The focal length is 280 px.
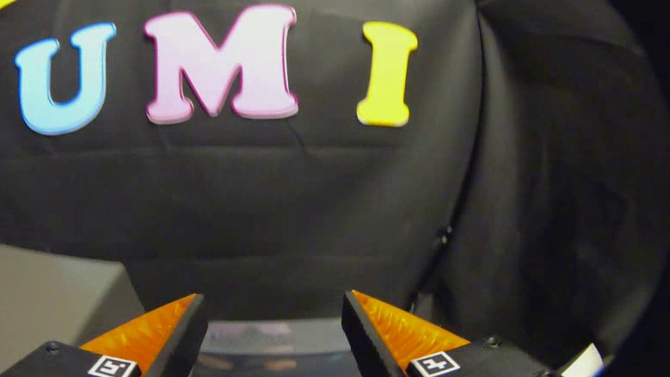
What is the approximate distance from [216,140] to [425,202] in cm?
49.1

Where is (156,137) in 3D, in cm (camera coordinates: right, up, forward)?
(-32.9, 11.2, 43.1)

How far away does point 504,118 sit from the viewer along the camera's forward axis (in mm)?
569

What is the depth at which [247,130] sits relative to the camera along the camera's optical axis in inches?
18.88

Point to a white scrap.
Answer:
(582, 365)

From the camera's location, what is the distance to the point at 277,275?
606 mm

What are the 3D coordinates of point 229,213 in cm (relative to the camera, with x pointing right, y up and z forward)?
(-21.0, -6.0, 52.5)

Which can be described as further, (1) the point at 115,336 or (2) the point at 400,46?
(2) the point at 400,46

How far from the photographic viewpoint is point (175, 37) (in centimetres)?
37.1

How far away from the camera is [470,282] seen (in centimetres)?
67.8

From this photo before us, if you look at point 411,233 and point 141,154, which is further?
point 411,233

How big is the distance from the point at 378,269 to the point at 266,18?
2.277 feet

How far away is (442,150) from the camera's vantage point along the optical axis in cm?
61.1

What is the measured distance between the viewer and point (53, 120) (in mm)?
331

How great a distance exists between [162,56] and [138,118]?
0.145 m

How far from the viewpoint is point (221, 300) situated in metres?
0.596

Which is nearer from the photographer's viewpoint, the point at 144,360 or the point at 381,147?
the point at 144,360

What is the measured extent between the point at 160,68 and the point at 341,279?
670mm
